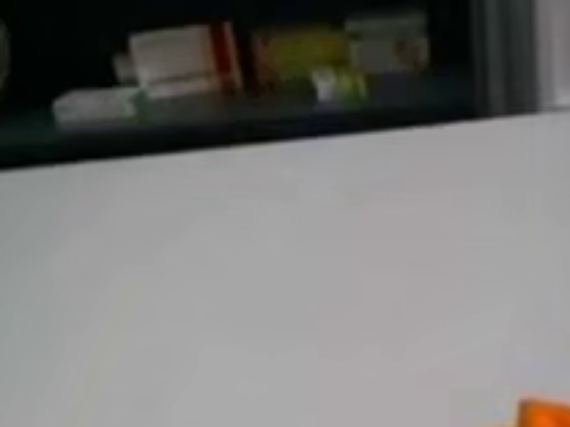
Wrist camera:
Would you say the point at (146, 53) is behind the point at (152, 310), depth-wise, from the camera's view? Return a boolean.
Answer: true
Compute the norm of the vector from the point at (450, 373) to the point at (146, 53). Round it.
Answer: 146cm
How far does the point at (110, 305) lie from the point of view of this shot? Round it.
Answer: 38cm
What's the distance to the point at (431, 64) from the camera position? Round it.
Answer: 168cm
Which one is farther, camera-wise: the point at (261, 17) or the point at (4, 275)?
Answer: the point at (261, 17)
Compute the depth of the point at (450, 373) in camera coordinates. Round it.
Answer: 30cm
